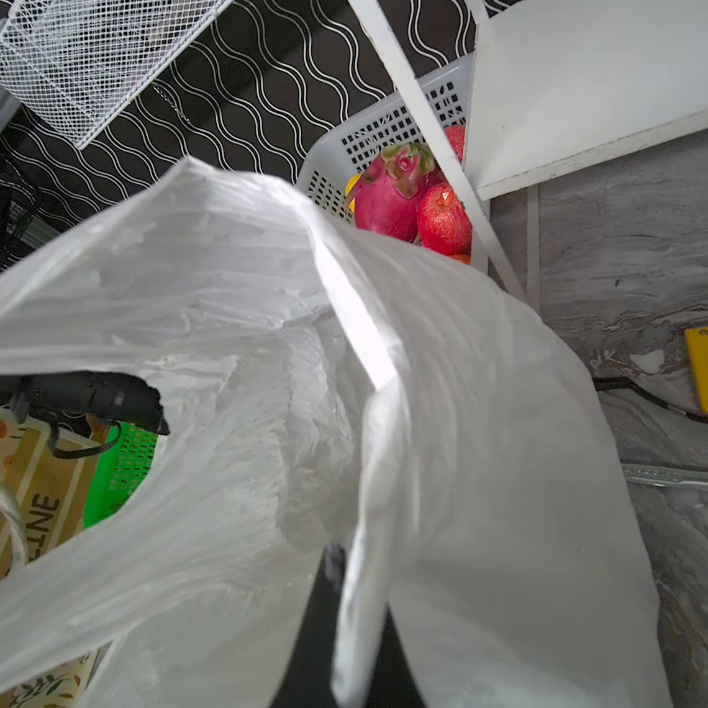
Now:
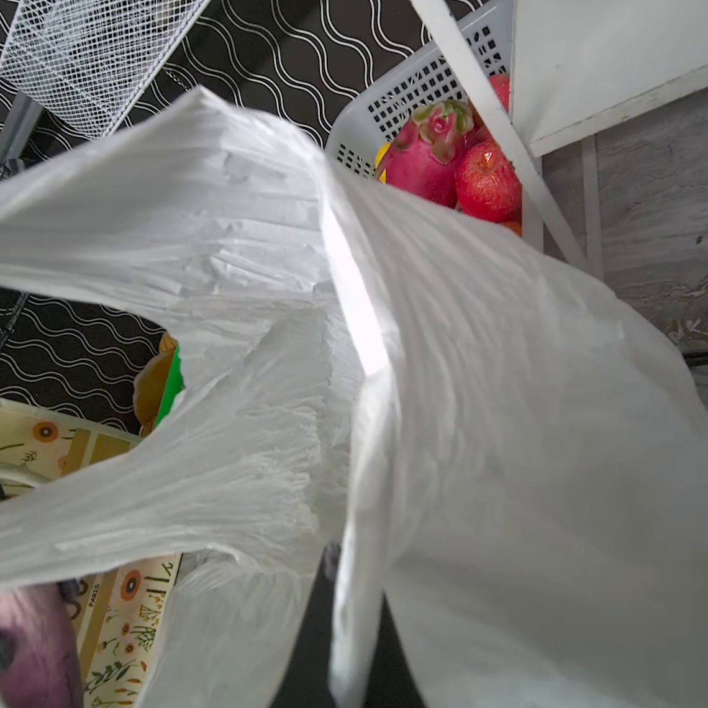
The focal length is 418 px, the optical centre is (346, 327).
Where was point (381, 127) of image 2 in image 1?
[353, 159]
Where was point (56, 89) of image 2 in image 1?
[40, 90]
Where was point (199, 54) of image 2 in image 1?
[185, 73]
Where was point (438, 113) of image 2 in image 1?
[405, 153]
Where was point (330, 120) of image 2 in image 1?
[305, 147]
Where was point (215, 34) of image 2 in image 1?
[203, 57]
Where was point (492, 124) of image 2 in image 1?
[446, 169]
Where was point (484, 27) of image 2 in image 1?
[448, 83]
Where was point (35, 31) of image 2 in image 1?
[26, 35]
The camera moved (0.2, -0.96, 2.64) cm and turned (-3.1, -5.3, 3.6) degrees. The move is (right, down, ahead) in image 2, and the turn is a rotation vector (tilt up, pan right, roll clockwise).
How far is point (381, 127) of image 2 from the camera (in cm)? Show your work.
In image 1: (353, 159)
Lens distortion: small, but non-square pixels can throw off triangulation
Estimated depth ≈ 55.0 cm
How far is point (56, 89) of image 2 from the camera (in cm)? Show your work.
In image 1: (40, 90)
Lens distortion: small, but non-square pixels can throw off triangulation
Estimated depth ≈ 42.1 cm
